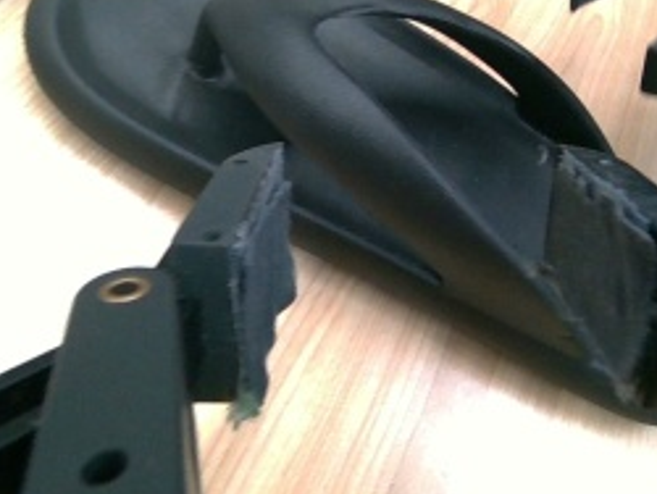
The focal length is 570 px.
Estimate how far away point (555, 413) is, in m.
0.21
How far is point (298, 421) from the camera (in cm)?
17.4
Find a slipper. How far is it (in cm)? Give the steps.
Location: (214, 53)
Opposite edges: (344, 239), (459, 14)
Span in pixels = sqrt((459 - 344)^2 + (239 - 14)^2) = 253 px
Actual span ≈ 8.9 cm
Depth = focal length * actual span / span in pixels = 570 * 8.9 / 253 = 20.1 cm
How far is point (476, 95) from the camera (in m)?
0.23
